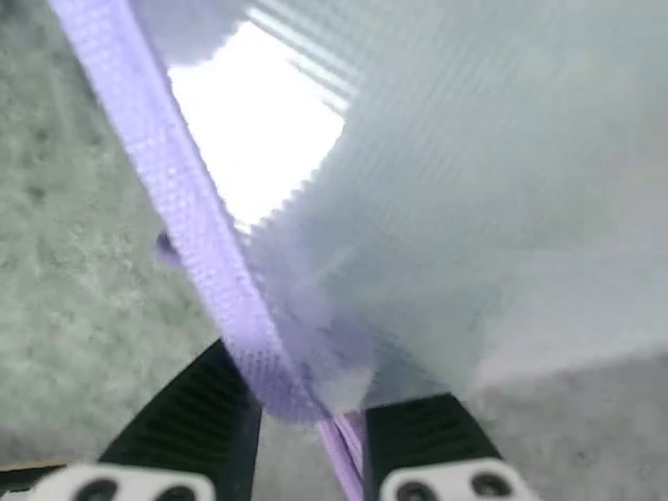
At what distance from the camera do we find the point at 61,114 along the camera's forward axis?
0.337 feet

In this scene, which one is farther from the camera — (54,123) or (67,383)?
(67,383)

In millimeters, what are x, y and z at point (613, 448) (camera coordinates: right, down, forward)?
(86, 63, 150)

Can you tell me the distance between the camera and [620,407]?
0.458 feet

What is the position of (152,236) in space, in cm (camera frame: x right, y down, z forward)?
(-4.8, -0.4, 11.9)

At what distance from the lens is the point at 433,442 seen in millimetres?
106

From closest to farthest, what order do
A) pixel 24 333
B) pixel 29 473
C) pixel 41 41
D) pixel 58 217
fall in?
pixel 41 41 < pixel 58 217 < pixel 24 333 < pixel 29 473

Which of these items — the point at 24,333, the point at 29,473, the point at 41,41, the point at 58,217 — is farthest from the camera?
the point at 29,473

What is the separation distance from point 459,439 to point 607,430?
69mm

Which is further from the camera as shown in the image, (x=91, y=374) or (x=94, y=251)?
(x=91, y=374)

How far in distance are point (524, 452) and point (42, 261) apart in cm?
15.6

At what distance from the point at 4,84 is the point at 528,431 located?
0.17 m

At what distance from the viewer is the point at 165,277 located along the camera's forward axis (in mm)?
126

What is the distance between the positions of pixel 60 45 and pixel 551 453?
0.573 ft

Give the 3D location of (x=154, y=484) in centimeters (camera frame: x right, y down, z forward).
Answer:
(-3.4, 4.2, 8.6)

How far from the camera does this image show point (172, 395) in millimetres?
111

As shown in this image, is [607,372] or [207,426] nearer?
[207,426]

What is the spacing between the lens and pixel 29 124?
105 millimetres

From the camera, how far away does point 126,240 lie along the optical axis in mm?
121

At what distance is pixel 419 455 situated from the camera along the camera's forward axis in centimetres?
10.2

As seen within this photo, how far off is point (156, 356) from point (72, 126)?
7.2 centimetres

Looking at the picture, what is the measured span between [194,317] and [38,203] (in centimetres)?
4.8

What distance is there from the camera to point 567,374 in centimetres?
13.4
